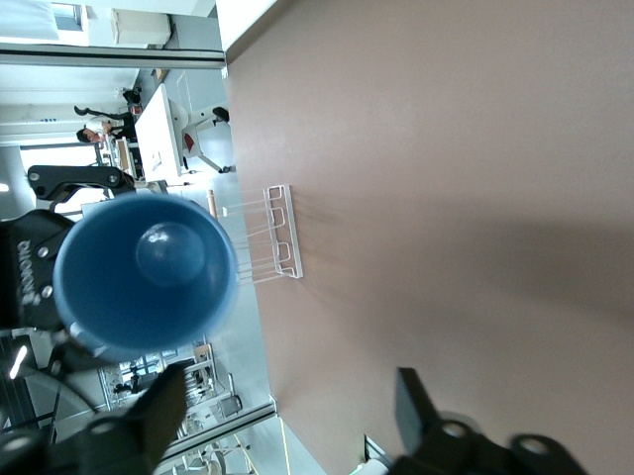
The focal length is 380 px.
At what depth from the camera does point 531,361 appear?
1.453ft

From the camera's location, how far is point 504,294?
458mm

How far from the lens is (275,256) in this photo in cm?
102.9

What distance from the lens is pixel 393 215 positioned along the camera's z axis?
23.90 inches

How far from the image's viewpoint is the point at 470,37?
17.18 inches

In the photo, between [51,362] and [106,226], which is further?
[51,362]

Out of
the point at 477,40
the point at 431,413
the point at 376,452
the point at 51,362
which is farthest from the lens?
the point at 376,452

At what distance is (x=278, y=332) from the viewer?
115.3cm

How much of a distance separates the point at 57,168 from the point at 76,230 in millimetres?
125

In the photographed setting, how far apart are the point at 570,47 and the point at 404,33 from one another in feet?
0.751

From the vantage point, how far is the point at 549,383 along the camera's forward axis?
0.428 metres

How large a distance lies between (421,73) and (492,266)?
10.54 inches

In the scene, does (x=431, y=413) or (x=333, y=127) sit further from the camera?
(x=333, y=127)

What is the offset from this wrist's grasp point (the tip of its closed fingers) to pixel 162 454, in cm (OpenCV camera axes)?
(-4.2, 1.4, -3.5)

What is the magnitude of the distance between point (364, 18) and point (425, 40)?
0.465 ft

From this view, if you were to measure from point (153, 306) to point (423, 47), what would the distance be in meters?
0.460

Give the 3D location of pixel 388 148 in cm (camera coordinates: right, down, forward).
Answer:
(10.6, -13.9, 58.8)

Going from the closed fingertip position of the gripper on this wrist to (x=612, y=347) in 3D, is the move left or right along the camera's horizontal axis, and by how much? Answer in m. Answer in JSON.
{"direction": "right", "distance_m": 0.293}

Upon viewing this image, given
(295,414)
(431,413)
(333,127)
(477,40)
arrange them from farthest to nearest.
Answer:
(295,414) → (333,127) → (477,40) → (431,413)

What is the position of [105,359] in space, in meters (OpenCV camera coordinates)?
(-0.135, 0.076, 0.240)

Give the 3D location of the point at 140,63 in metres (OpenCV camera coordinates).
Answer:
(-0.474, -0.464, 1.004)

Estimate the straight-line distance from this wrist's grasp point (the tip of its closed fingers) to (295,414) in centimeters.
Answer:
109.9

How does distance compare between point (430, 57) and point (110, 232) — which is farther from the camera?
point (430, 57)

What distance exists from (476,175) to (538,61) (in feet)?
0.438

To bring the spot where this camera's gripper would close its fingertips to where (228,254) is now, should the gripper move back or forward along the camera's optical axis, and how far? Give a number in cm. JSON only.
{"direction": "forward", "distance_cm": 6.1}

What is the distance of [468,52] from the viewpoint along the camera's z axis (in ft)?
1.448

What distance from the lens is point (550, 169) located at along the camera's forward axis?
0.386 m
